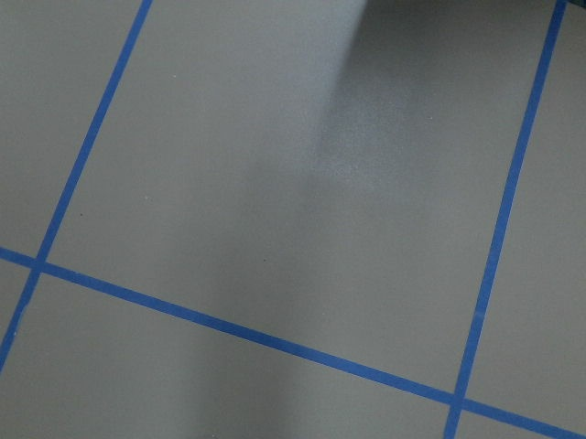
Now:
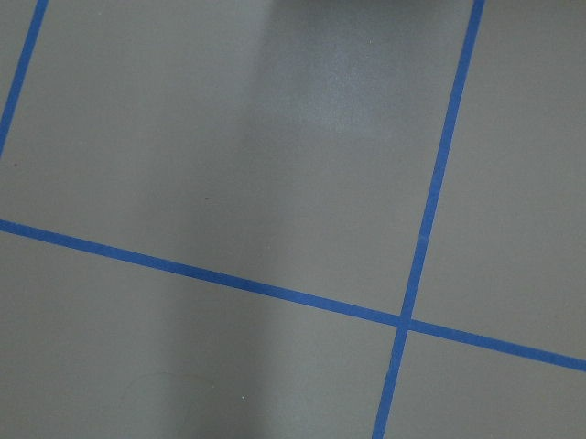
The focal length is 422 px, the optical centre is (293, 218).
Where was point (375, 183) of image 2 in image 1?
[432, 255]
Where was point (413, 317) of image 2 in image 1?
[467, 397]
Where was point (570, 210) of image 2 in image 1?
out of view
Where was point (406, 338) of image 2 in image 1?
[459, 418]
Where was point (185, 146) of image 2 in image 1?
[246, 207]
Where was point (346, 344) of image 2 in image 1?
[396, 420]
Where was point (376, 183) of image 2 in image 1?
[433, 255]
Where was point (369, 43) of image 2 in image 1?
[429, 119]
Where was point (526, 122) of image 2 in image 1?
[584, 204]
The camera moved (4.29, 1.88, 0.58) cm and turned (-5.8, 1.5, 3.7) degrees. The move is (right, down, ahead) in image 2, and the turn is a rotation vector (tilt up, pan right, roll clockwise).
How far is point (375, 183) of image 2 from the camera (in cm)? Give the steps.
Match in image 1: (432, 255)
Lens distortion: small
With the camera's turn undone = (432, 255) rotated by (5.8, -1.5, -3.7) degrees = (420, 204)
Parallax in x = 420 − 375 = 45 px
Pixels from centre = 420 − 293 = 127 px
Depth = (focal length × move right − pixels from centre × move ahead) ÷ parallax = (422 × 4.29 − 127 × 0.58) ÷ 45 = (1810.38 − 73.66) ÷ 45 = 1736.72 ÷ 45 = 38.6 cm
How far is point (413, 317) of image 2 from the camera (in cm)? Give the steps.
Match in image 1: (467, 397)
Lens distortion: small
With the camera's turn undone = (467, 397) rotated by (5.8, -1.5, -3.7) degrees = (458, 336)
Parallax in x = 458 − 413 = 45 px
Pixels from centre = 458 − 293 = 165 px
Depth = (focal length × move right − pixels from centre × move ahead) ÷ parallax = (422 × 4.29 − 165 × 0.58) ÷ 45 = (1810.38 − 95.7) ÷ 45 = 1714.68 ÷ 45 = 38.1 cm
